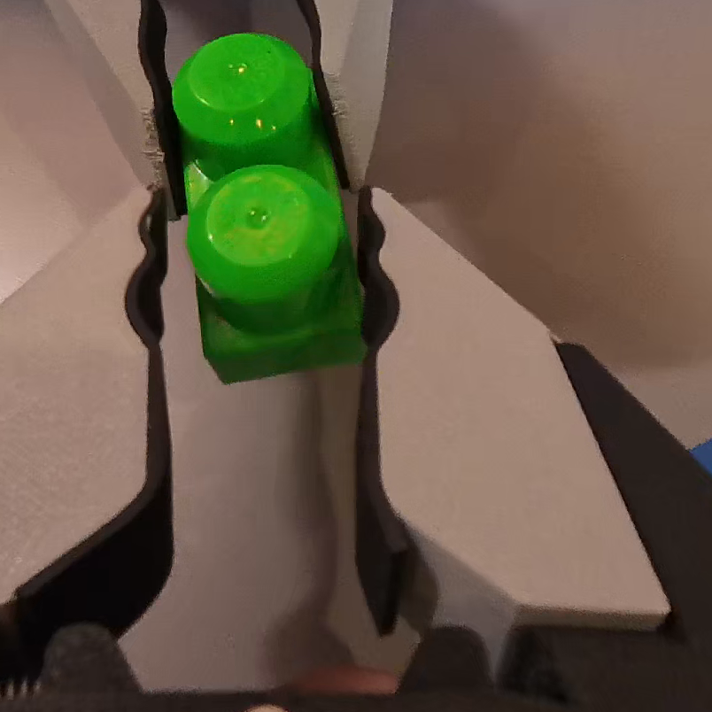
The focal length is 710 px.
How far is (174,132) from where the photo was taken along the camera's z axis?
14.3cm

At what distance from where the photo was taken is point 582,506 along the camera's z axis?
78 mm

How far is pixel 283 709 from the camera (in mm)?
56

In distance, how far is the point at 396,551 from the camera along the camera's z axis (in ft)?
0.244

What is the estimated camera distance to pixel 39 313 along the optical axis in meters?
0.093

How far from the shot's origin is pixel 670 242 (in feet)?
0.707

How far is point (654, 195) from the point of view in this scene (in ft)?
0.725

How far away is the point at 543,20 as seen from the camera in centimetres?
24.4
